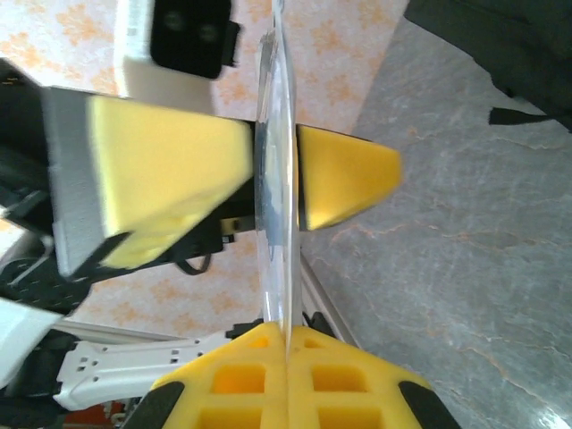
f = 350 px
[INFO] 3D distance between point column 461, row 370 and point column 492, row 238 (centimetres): 12.1
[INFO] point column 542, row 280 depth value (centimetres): 26.4
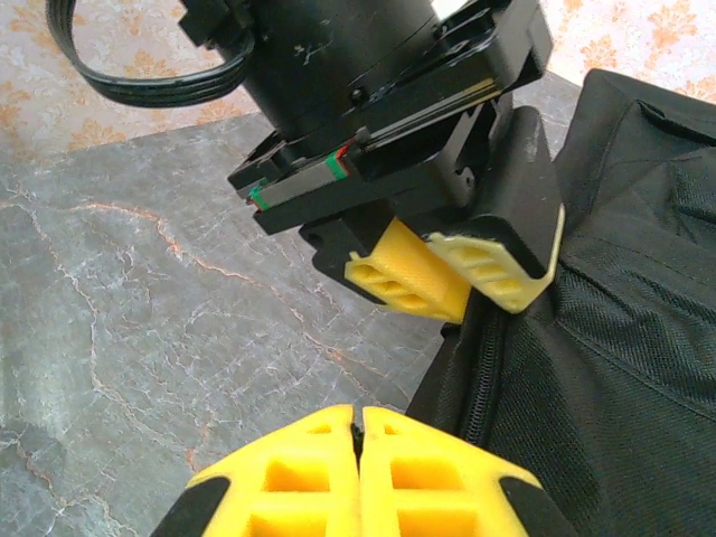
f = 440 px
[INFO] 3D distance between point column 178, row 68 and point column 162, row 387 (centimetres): 37.7
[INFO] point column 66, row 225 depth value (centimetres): 35.6
